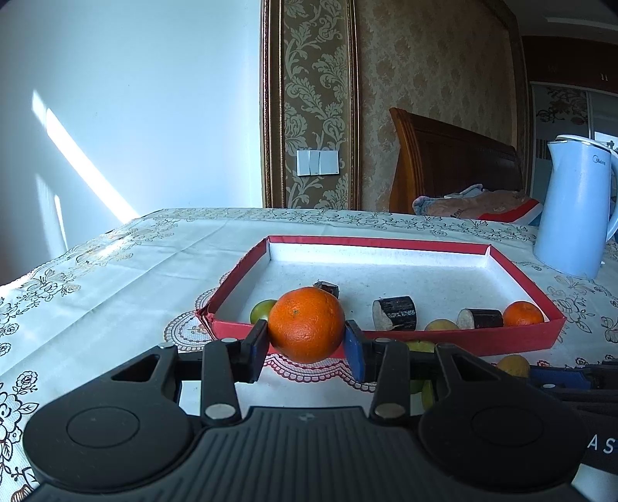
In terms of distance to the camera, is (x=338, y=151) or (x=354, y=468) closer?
(x=354, y=468)

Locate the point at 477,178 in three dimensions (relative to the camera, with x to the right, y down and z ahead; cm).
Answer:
(107.9, -49.6, 153.2)

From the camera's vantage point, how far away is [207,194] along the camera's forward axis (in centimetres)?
90.2

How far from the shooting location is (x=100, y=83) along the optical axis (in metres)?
0.601

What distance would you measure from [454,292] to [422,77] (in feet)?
4.666

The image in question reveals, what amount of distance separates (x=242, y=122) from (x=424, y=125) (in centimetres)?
89.8

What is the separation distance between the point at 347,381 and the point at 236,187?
851 mm

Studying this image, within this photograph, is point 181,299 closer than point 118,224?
Yes

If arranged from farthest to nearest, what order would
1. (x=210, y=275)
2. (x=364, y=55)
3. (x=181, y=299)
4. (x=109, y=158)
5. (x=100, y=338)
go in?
(x=364, y=55)
(x=109, y=158)
(x=210, y=275)
(x=181, y=299)
(x=100, y=338)

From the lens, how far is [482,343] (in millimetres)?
193

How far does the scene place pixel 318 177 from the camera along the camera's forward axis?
102.5 cm

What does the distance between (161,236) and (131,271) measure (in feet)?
0.526

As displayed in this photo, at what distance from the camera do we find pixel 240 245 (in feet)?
1.515

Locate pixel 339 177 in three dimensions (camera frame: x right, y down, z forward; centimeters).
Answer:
(13.0, -30.7, 107.3)

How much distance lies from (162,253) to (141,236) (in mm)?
148

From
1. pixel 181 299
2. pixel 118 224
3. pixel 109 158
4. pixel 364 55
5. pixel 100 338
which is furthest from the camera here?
pixel 364 55

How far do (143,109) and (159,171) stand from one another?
0.700 feet

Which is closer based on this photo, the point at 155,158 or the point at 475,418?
the point at 475,418

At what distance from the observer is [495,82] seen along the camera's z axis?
1651mm

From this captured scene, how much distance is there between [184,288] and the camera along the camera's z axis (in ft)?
1.063

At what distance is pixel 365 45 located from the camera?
0.996 meters

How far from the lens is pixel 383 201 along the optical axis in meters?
1.298

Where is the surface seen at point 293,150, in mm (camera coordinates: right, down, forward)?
(-41, -364, 940)
